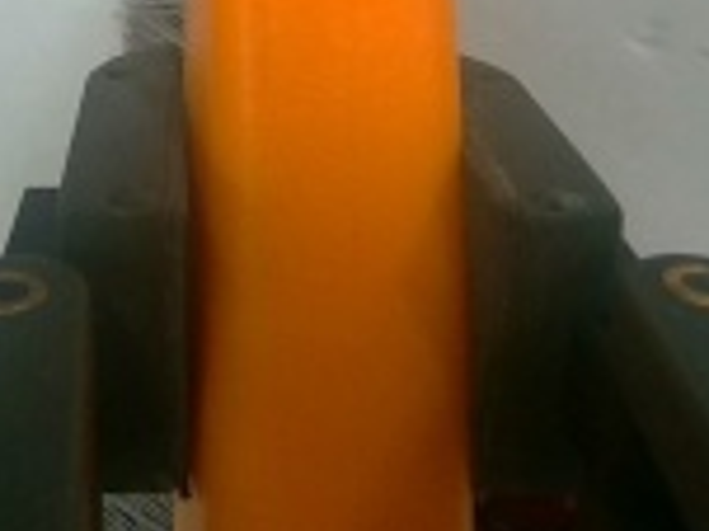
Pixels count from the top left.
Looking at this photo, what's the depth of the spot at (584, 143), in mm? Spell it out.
one hundred thirty-six millimetres
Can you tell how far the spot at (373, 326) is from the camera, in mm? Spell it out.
seventy-eight millimetres
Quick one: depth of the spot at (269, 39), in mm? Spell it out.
seventy-one millimetres
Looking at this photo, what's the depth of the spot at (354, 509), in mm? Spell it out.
seventy-nine millimetres
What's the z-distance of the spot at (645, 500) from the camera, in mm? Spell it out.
seventy millimetres
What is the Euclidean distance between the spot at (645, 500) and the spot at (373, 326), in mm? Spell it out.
twenty-one millimetres
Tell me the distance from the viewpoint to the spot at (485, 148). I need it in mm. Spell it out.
eighty-two millimetres
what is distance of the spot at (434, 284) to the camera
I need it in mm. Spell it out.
seventy-nine millimetres
